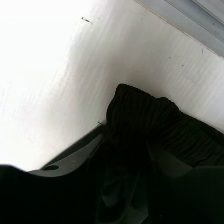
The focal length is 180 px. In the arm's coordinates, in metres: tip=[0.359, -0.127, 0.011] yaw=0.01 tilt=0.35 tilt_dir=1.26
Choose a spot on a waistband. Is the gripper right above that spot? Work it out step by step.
Waistband: at (170, 121)
Where the gripper would land: (125, 135)
Gap right in the image ≈ 0.034 m
Gap up in the image ≈ 0.016 m
Image right, in the arm's axes = (cos(yaw), sin(yaw)) = (cos(0.01), sin(0.01)) = (1.000, 0.010)
Image up, in the arm's axes = (-sin(yaw), cos(yaw)) = (-0.010, 1.000)
Move = gap right * image right + gap up * image up = 0.034 * (1.000, 0.010) + 0.016 * (-0.010, 1.000) = (0.034, 0.016) m
Goal = tip + move = (0.359, -0.127) + (0.034, 0.016) = (0.393, -0.111) m
Length of the move = sqrt(0.034^2 + 0.016^2) = 0.038 m
Lined up (within 0.02 m)? 0.038 >= 0.02, so no
